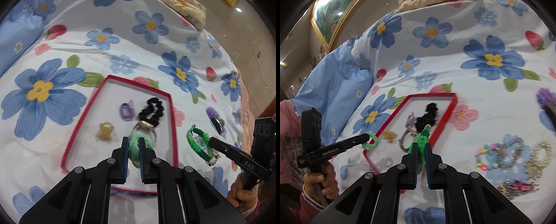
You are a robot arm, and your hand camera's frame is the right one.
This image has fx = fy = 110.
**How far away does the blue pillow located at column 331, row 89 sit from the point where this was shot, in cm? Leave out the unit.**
61.9

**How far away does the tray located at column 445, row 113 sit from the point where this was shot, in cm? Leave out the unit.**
25.2

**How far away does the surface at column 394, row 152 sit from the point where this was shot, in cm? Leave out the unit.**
28.5

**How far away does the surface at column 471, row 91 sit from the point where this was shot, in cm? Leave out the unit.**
28.3

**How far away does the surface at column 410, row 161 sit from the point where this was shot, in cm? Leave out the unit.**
8.9

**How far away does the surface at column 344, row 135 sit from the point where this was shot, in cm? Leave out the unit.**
50.5

